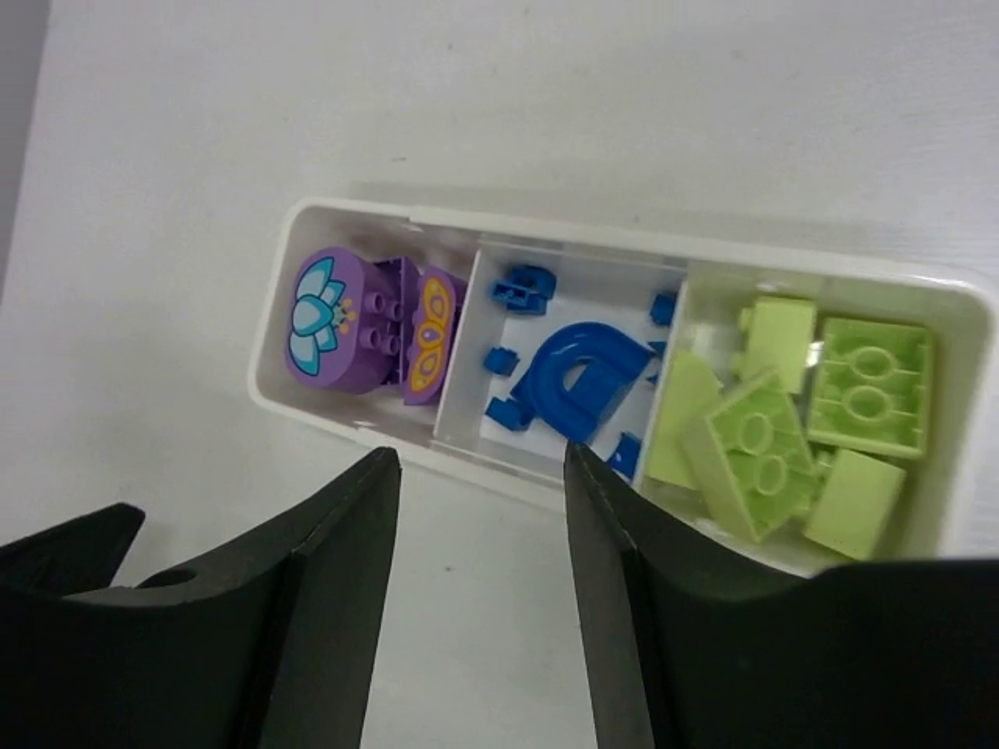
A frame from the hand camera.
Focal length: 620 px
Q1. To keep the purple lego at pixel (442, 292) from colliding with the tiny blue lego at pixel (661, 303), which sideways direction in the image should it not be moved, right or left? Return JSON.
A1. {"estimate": "right"}

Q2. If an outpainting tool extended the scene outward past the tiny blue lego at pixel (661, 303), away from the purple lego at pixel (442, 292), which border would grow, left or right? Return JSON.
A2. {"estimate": "right"}

